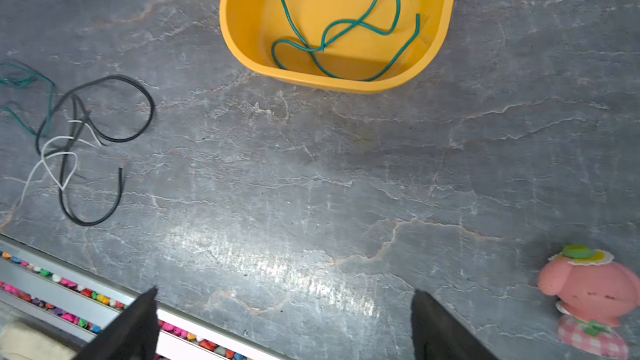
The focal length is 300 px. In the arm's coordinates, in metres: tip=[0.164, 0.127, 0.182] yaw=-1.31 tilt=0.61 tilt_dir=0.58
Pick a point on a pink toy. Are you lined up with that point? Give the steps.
Pink toy: at (592, 297)
Where the gripper would land if lowered vertically: (323, 222)
Offset right in the image ≈ 0.173 m
Offset up in the image ≈ -0.036 m
Image right, in the arm's axes = (cos(yaw), sin(yaw)) = (cos(-1.31), sin(-1.31)) = (0.258, -0.966)
Image up, in the arm's axes = (-sin(yaw), cos(yaw)) = (0.966, 0.258)
Move = offset right * image right + offset up * image up = 0.173 * (0.258, -0.966) + (-0.036) * (0.966, 0.258) = (0.010, -0.176) m
Goal = tip + move = (0.164, 0.127) + (0.010, -0.176) = (0.174, -0.049) m
Length of the move = sqrt(0.010^2 + (-0.176)^2) = 0.176 m
Lined up (within 0.02 m)? 0.176 >= 0.02, so no
